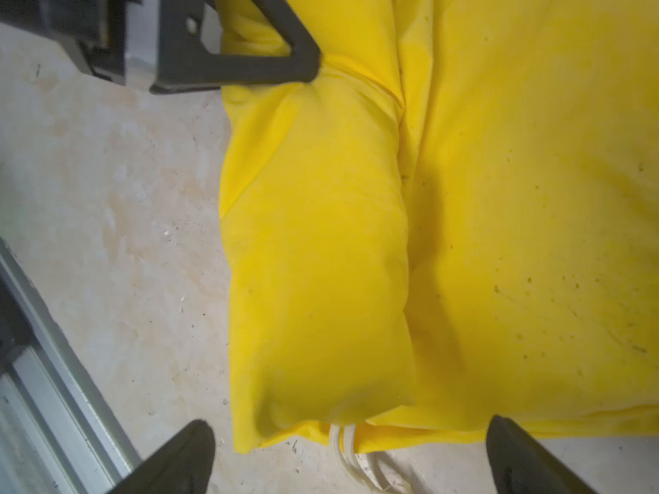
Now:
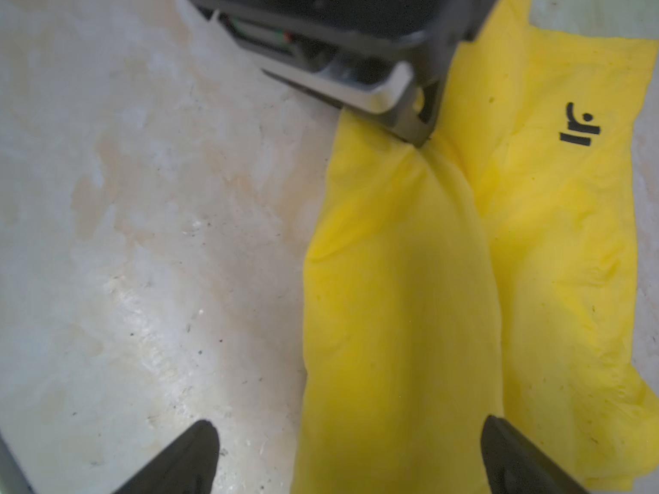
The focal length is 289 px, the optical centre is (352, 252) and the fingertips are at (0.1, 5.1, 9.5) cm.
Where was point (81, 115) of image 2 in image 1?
[96, 185]
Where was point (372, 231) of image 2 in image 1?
[258, 171]
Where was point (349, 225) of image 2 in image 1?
[238, 175]
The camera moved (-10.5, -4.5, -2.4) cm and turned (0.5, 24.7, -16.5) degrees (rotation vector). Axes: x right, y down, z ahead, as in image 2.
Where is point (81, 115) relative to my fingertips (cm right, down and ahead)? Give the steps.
In image 1: (96, 185)
Lens distortion: small
With the camera's turn undone = (96, 185) rotated by (-0.5, -24.7, 16.5) degrees = (-224, -16)
Parallax in x = -224 − 81 = -305 px
Pixels from centre = -224 − 352 = -576 px
Depth = (focal length × move right − pixels from centre × move ahead) / parallax = (289 × (-10.5) − (-576) × (-2.4)) / (-305) = (-3034.5 − 1382.4) / (-305) = -4416.9 / (-305) = 14.5 cm
Right of the camera ≈ -13.6 cm
Down from the camera ≈ -6.5 cm
From the fingertips = (right, down, depth) − fingertips = (-13.6, -6.5, 14.5) − (0.1, 5.1, 9.5) = (-13.7, -11.6, 5.0) cm
Between the fingers? no
